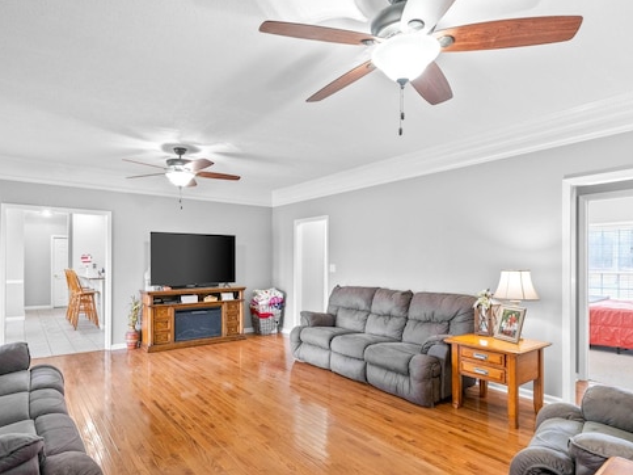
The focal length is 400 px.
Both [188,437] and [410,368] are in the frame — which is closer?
[188,437]

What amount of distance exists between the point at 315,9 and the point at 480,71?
1.34 meters

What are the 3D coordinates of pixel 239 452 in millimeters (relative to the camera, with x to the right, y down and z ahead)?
(-538, 1483, 2676)

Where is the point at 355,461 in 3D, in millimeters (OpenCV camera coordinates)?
(255, 1477, 2604)

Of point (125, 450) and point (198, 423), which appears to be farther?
point (198, 423)

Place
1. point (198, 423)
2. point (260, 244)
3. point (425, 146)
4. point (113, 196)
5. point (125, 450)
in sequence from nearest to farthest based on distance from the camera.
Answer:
point (125, 450) → point (198, 423) → point (425, 146) → point (113, 196) → point (260, 244)

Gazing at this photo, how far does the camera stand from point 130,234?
19.4 ft

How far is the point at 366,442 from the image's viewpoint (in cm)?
287

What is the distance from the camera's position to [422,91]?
8.22 ft

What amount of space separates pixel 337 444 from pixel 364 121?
275cm

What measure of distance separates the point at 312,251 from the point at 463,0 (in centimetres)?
578

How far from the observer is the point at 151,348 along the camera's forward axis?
5538 mm

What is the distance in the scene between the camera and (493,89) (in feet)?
10.4

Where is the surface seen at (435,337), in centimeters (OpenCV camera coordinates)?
(113, 96, 388)

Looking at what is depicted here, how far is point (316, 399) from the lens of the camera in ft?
12.3

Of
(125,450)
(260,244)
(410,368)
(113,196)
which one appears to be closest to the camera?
(125,450)

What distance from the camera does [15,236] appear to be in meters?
8.85

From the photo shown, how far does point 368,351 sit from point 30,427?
298 cm

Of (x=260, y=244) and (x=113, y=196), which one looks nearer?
(x=113, y=196)

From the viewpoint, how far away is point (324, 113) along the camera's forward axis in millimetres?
3587

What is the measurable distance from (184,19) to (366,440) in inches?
116

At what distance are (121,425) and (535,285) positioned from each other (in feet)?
12.8

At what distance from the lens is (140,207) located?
604 centimetres
